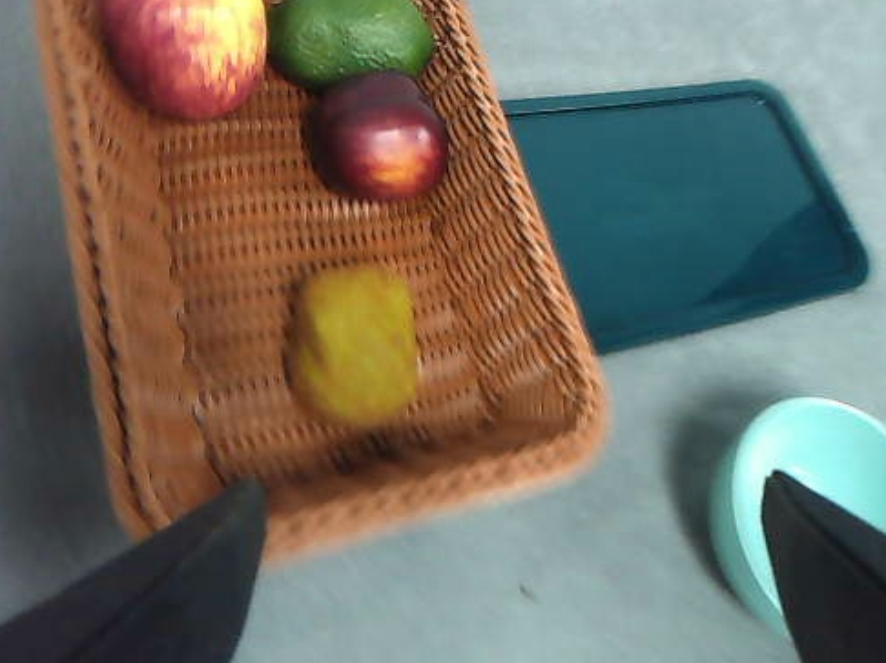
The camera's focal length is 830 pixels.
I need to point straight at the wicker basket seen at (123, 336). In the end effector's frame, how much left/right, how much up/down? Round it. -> left: 14 centimeters, down: 5 centimeters
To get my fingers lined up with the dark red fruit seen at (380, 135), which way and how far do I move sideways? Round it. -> left: 6 centimeters
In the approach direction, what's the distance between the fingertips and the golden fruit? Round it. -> 20 centimeters
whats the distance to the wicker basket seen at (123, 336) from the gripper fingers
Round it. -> 23 centimeters
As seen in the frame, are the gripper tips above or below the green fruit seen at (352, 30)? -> below
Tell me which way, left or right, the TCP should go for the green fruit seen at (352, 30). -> left
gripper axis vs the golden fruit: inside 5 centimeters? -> nope
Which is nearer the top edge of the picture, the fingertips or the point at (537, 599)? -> the fingertips
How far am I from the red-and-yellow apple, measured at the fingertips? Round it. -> 31 centimeters
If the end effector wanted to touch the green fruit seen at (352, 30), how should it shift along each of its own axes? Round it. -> left: 8 centimeters, up: 5 centimeters, forward: 32 centimeters
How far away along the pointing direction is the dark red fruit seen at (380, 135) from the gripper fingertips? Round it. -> 27 centimeters
